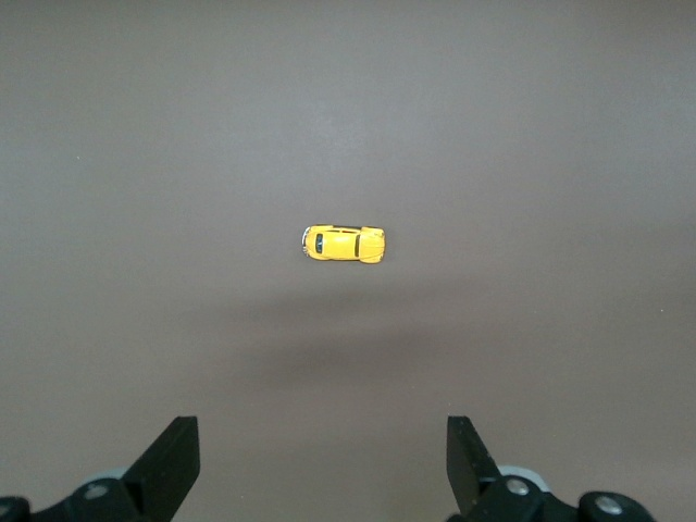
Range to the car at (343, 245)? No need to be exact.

0.55 m

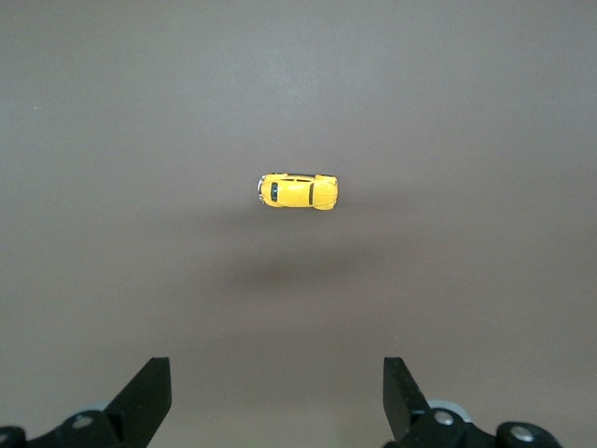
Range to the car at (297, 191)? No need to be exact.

0.49 m

